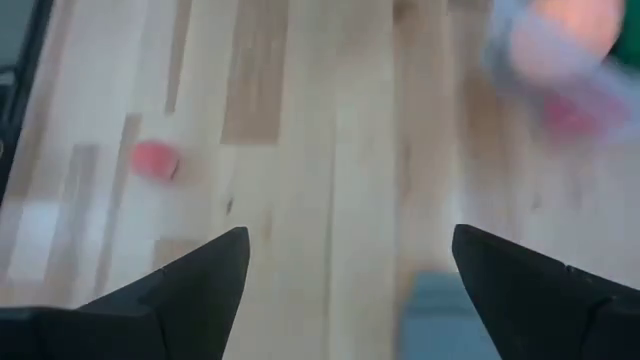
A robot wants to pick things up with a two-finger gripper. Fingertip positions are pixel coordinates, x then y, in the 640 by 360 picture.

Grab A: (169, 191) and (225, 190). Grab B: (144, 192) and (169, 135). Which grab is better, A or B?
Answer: B

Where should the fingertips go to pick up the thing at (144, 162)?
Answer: [[125, 181], [200, 146]]

